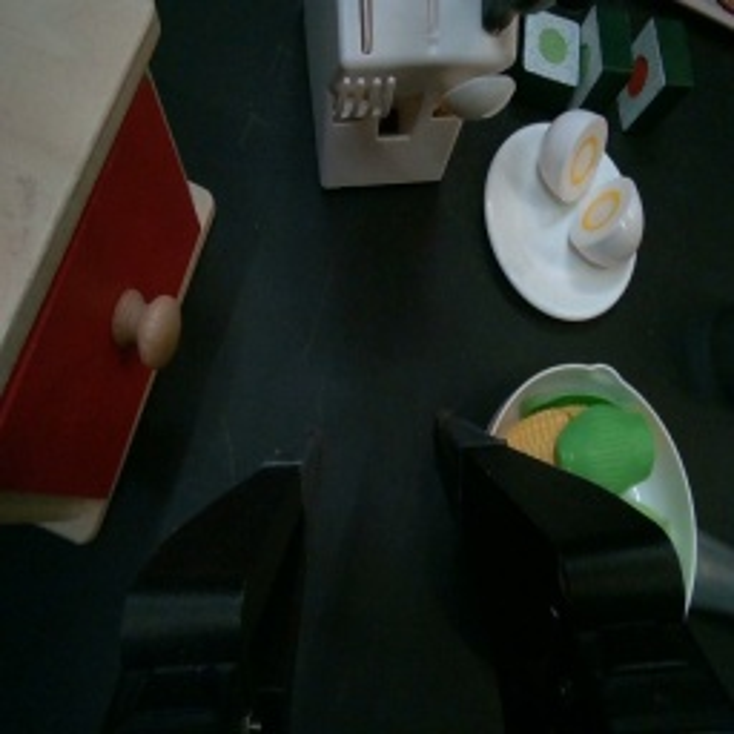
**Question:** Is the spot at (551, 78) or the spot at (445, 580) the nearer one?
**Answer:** spot at (445, 580)

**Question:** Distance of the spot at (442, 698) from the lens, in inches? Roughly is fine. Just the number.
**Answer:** 8

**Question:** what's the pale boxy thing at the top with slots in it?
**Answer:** it looks like a toy toaster.

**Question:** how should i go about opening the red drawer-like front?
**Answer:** grip the round wooden knob and pull it gently straight out.

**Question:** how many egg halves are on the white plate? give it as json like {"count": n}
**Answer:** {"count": 2}

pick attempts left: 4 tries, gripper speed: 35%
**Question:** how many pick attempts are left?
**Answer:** 4 tries

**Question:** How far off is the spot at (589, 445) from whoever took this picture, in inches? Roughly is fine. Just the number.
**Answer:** 8

